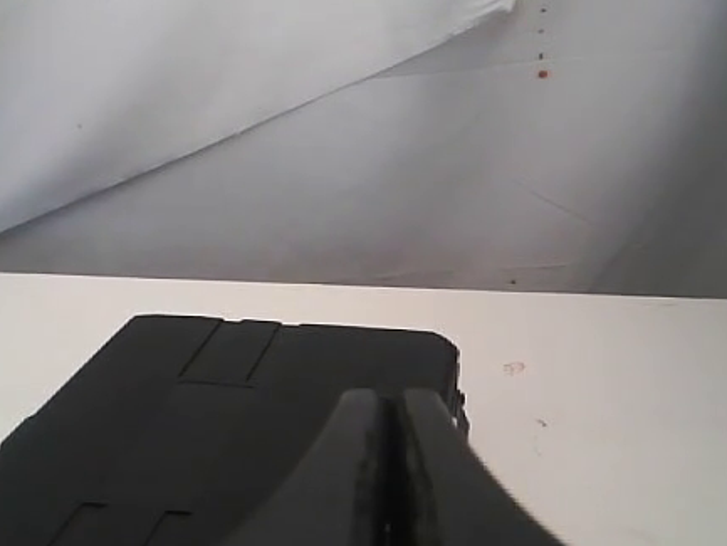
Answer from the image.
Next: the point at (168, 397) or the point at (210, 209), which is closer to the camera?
The closer one is the point at (168, 397).

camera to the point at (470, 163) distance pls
It's about 97.1 cm away.

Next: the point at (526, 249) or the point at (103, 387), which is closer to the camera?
The point at (103, 387) is in front.

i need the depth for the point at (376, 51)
Roughly 92.2 cm from the viewpoint.

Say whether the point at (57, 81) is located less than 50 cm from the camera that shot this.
No

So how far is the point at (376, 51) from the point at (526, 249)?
approx 29.8 cm

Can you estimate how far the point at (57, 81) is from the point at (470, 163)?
They're about 48.4 cm apart.

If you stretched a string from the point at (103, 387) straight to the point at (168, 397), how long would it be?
4.0 cm

